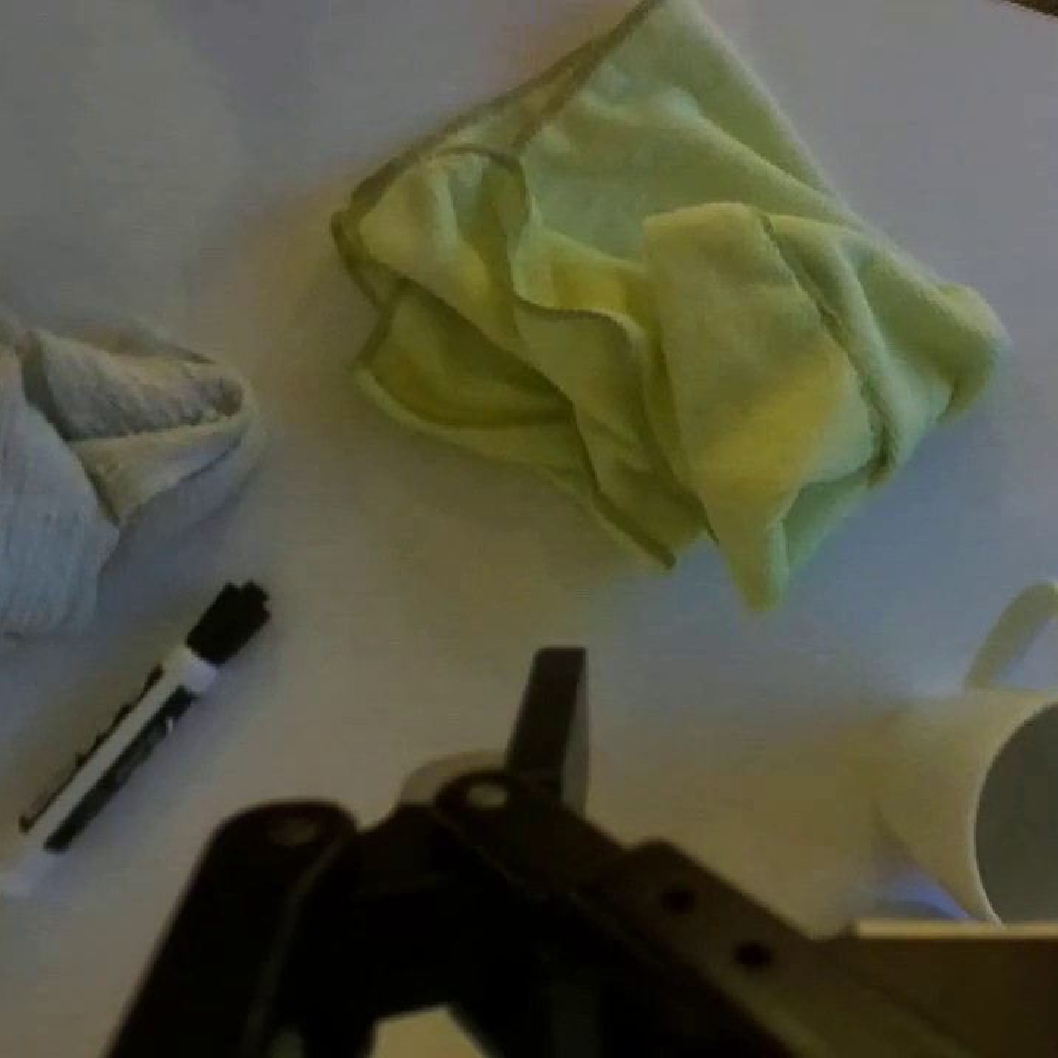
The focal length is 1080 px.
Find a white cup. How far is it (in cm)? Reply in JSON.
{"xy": [1027, 805], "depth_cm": 37.2}
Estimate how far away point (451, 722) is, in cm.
38.0
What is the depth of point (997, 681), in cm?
39.4
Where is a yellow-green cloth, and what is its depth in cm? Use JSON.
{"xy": [661, 332], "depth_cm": 34.9}
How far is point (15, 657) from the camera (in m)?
0.357
